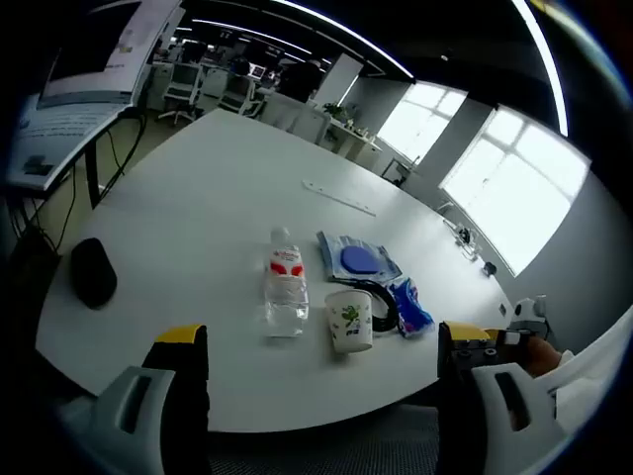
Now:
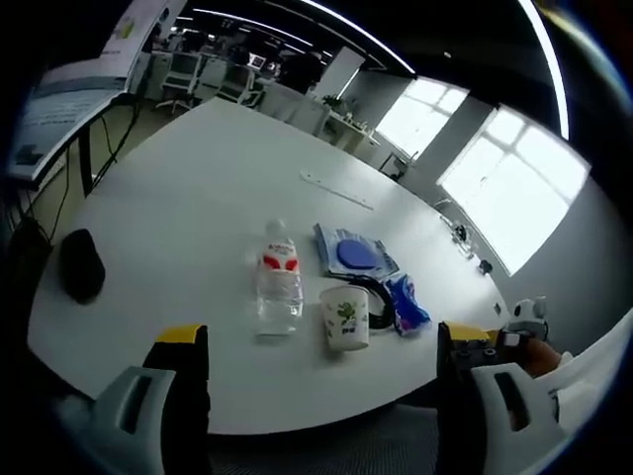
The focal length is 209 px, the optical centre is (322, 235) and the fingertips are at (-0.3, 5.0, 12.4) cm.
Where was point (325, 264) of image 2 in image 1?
[329, 270]
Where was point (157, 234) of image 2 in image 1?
[165, 243]
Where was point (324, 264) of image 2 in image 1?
[328, 270]
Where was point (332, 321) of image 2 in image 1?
[337, 324]
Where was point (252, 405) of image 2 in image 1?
[260, 404]
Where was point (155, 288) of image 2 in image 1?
[164, 294]
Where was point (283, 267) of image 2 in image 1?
[289, 272]
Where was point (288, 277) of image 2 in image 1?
[294, 282]
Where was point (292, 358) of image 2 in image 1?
[297, 360]
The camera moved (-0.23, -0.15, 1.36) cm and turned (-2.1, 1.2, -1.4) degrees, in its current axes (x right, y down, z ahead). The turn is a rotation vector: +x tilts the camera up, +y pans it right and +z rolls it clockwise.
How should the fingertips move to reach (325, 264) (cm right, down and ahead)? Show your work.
In image 1: (329, 270)
Lens distortion: small
With the camera's turn undone = (329, 270) rotated by (2.1, -1.2, 1.4) degrees = (324, 262)
Disparity in y = 262 - 264 = -2 px, too small to triangulate
Depth by eye ≈ 36.8 cm
Right of the camera = (x - centre x) × depth / focal length = (325 - 322) × 36.8 / 209 = 0.5 cm
Down from the camera = (y - centre y) × depth / focal length = (264 - 235) × 36.8 / 209 = 5.1 cm
Offset = (right, down, depth) - fingertips = (0.5, 5.1, 36.8) - (-0.3, 5.0, 12.4) = (0.8, 0.1, 24.4) cm
Between the fingers? no
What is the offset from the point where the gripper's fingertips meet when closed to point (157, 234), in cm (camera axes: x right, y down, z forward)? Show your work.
In image 1: (165, 243)
Lens distortion: too large to triangulate
Depth by eye ≈ 22.9 cm
Right of the camera ≈ -23.6 cm
Down from the camera ≈ -0.2 cm
Offset = (right, down, depth) - fingertips = (-23.6, -0.2, 22.9) - (-0.3, 5.0, 12.4) = (-23.3, -5.2, 10.5) cm
Between the fingers? no
